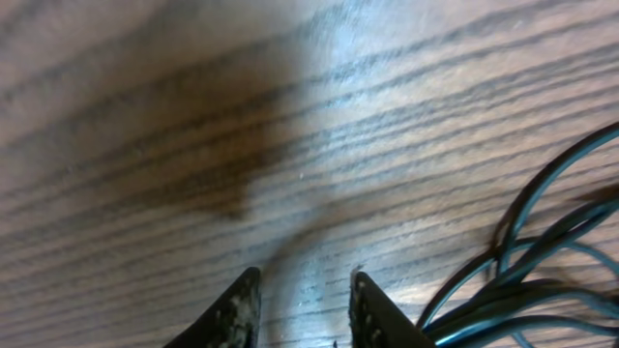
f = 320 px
[request] Is the table seen at (290, 97) nearer than 7.8 inches to the camera or not? Write 1 for yes and 0 for no.
[reply] 1
[request] Is the spot at (362, 228) nearer than 3 inches to the camera or not? Write 1 for yes and 0 for no.
[reply] 0
[request] Is the spot at (103, 222) nearer than 6 inches to the camera or not? Write 1 for yes and 0 for no.
[reply] 1
[request] Is the spot at (66, 91) nearer than 2 inches to the camera or not? Write 1 for yes and 0 for no.
[reply] 0
[request] Is the spot at (244, 187) nearer than 3 inches to the camera or not? Write 1 for yes and 0 for no.
[reply] 0
